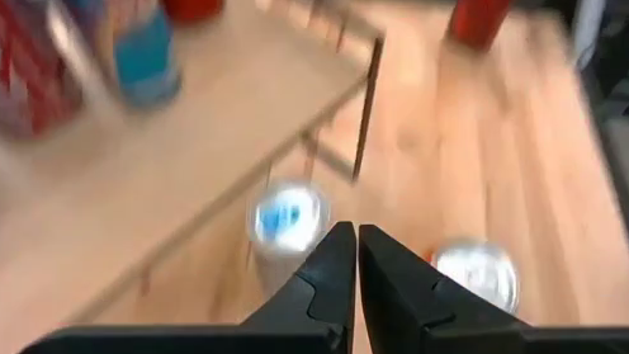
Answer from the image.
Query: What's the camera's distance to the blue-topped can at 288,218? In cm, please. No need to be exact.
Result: 25 cm.
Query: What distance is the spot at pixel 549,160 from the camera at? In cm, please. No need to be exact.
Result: 44 cm.
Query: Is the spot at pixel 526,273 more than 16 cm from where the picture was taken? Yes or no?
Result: Yes.
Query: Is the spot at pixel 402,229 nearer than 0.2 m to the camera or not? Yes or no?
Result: No.
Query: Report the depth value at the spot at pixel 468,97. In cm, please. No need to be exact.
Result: 49 cm.
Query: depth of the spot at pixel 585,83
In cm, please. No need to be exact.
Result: 51 cm.
